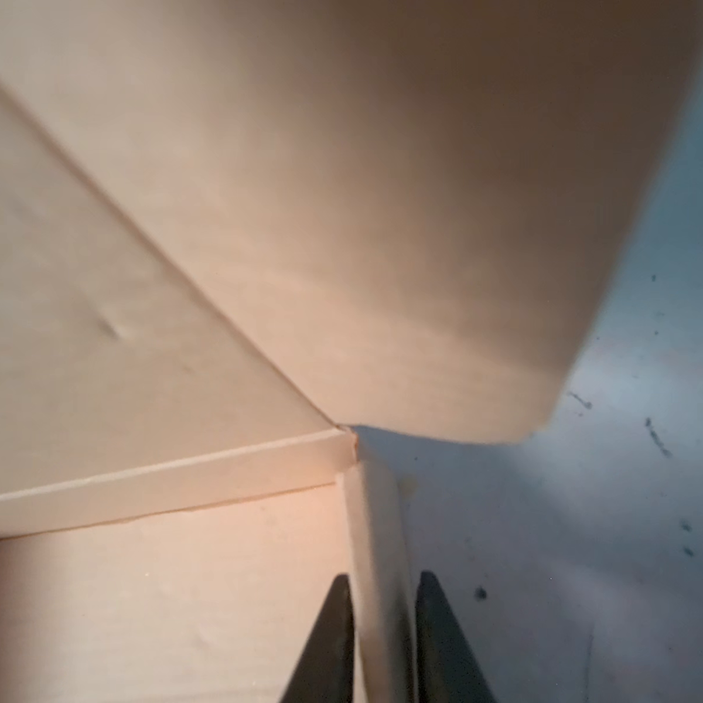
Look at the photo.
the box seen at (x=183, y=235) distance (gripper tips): 3.3in
